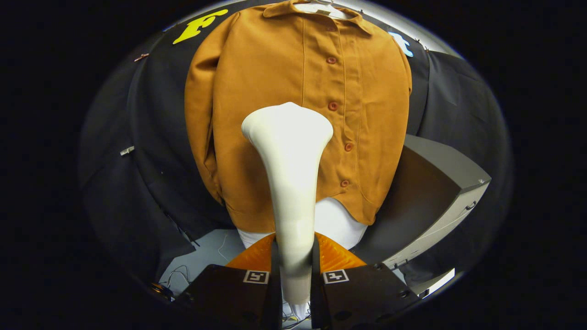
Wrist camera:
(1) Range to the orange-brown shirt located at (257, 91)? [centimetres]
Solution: 17.3
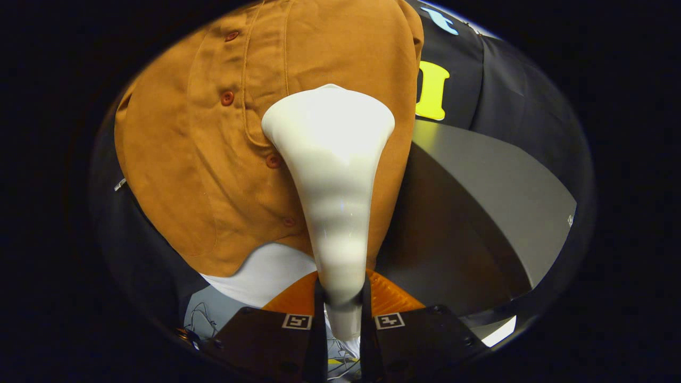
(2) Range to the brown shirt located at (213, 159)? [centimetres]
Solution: 12.0
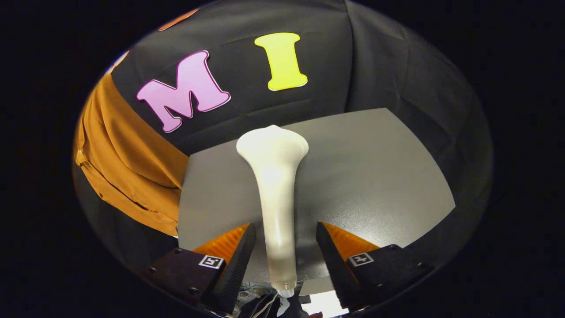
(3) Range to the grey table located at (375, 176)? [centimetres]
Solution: 19.0
